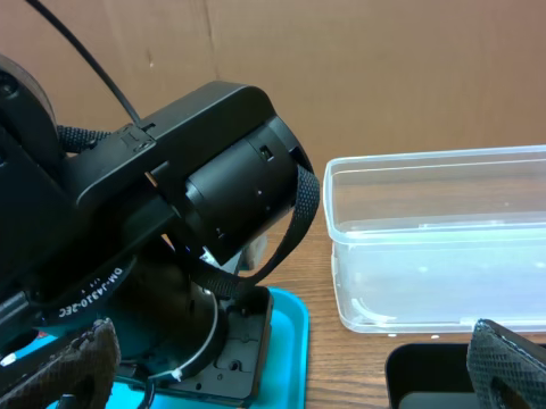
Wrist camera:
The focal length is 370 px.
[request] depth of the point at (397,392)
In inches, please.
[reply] 10.4 inches
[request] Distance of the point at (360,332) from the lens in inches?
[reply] 13.2 inches
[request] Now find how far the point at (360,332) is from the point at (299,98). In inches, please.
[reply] 14.5 inches
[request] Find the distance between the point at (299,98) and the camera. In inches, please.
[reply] 22.4 inches
